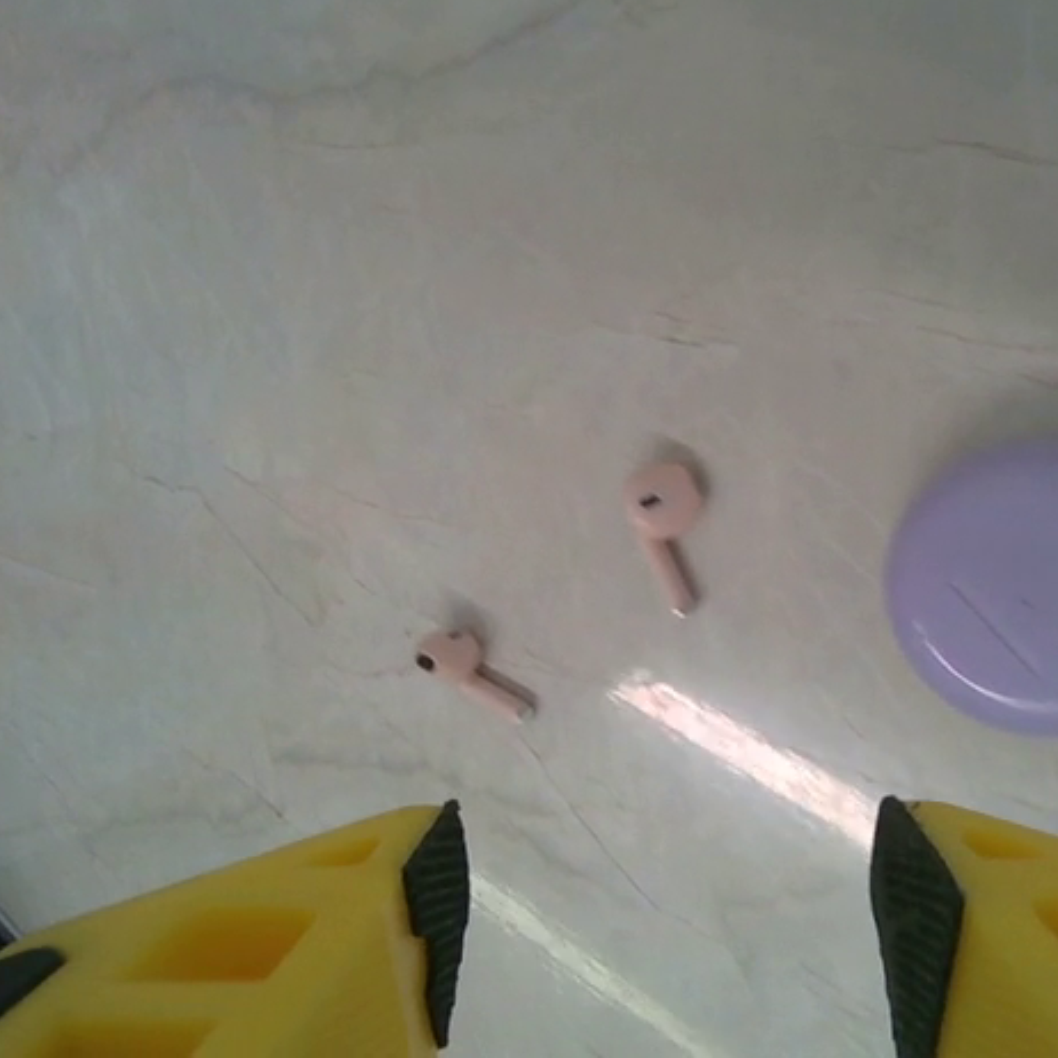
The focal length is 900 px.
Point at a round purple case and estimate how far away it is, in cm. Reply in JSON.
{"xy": [1047, 582], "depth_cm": 14.1}
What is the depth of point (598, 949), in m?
0.221
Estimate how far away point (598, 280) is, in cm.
19.6
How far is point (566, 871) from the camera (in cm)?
22.3
